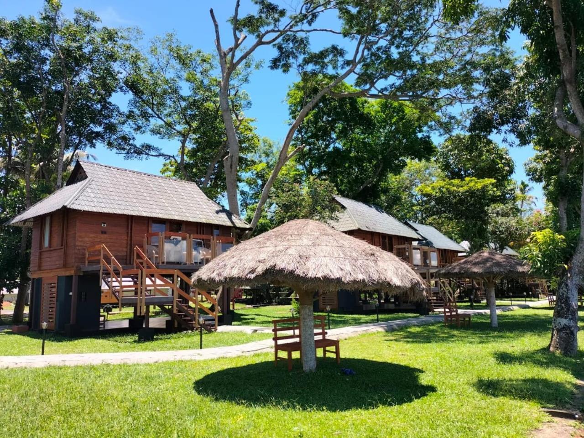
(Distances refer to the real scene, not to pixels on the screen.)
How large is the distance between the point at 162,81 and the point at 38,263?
17.3 m

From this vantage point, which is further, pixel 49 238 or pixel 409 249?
pixel 409 249

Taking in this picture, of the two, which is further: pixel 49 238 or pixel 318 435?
pixel 49 238

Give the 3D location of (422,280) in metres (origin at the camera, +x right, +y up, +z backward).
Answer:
(2.82, -1.33, -8.99)

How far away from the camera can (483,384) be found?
296 inches

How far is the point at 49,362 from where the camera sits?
9.89m

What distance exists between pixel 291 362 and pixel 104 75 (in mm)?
27371

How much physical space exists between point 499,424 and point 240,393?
398 centimetres

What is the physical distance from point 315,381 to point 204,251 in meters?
11.2

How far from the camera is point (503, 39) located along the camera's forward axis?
501 inches

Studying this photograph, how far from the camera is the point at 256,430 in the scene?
542 cm

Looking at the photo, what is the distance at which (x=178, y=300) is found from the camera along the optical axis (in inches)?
653

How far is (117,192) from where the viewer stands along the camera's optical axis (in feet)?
60.4

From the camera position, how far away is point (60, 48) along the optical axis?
26.9 metres

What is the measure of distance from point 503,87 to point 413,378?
40.6ft

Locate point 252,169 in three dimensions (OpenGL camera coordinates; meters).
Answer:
(-3.58, 4.48, -37.47)

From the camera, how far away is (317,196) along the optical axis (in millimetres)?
25078

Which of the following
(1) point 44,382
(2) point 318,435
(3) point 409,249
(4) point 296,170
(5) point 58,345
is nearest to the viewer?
(2) point 318,435

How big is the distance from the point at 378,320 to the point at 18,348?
14.2 metres

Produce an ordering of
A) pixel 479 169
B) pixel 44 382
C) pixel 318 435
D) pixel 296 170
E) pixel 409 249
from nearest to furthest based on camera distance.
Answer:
1. pixel 318 435
2. pixel 44 382
3. pixel 409 249
4. pixel 479 169
5. pixel 296 170

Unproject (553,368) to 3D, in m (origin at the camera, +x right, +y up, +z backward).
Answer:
(5.51, -3.15, -8.79)

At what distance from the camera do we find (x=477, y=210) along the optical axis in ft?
103

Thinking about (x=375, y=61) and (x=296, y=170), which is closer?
(x=375, y=61)
